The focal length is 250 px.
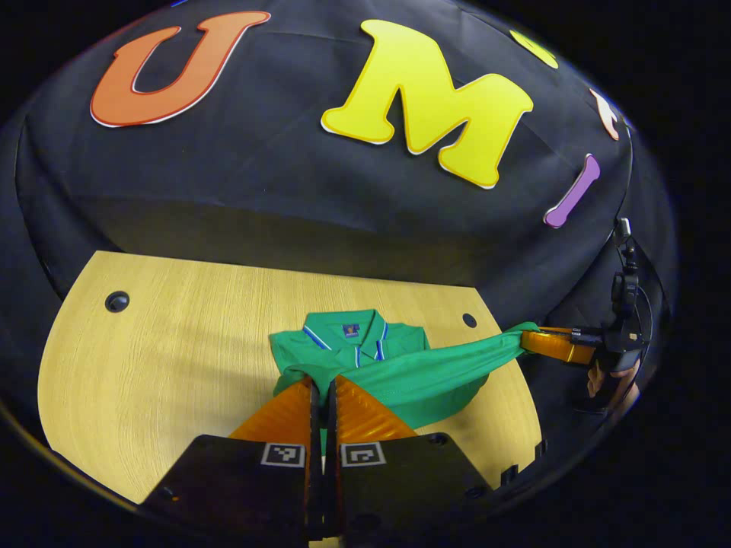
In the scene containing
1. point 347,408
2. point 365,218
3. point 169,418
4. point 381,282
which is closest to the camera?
point 347,408

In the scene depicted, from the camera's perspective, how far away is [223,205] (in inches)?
13.04

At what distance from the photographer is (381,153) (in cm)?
33.5

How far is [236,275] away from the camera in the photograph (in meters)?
0.44

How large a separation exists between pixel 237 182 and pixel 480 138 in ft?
1.35

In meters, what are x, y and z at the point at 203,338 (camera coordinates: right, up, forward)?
(-0.272, -0.127, 0.335)

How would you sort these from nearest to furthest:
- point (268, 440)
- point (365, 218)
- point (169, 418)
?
point (268, 440) < point (169, 418) < point (365, 218)

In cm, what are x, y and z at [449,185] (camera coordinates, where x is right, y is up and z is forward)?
(16.0, 18.2, 40.4)

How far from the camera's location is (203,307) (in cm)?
36.9

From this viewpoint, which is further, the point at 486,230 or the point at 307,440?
the point at 486,230

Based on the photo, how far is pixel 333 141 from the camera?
0.30 meters

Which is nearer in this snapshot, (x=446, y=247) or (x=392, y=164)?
(x=392, y=164)

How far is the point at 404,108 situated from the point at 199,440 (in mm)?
423

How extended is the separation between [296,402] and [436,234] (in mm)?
469

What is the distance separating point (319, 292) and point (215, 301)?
0.718 feet

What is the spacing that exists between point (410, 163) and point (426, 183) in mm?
55

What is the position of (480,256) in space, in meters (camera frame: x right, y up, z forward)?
(0.302, 0.052, 0.583)

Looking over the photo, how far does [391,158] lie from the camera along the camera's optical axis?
0.34m

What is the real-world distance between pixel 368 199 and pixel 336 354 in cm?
31.4

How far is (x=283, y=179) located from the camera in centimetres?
32.6

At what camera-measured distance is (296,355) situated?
0.38 m

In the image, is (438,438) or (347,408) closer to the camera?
(438,438)

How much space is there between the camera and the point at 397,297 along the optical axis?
2.001ft
